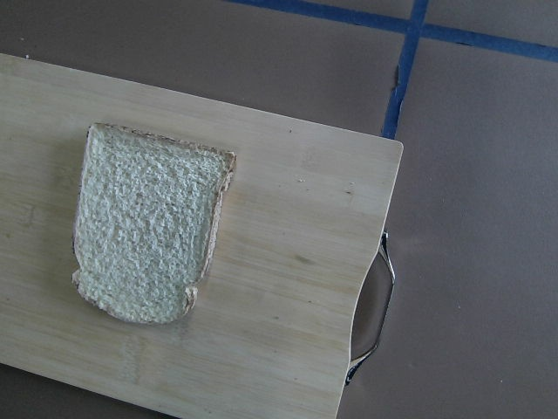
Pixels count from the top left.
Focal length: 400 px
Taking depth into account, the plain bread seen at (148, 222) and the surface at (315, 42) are 19cm apart.
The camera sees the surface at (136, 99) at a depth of 31cm.
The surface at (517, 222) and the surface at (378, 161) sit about 11cm from each other.
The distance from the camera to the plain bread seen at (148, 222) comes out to 30cm.
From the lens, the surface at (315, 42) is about 31cm away.
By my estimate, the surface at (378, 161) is 29cm from the camera.
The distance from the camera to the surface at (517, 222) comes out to 29cm.
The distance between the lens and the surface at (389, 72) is 30cm.
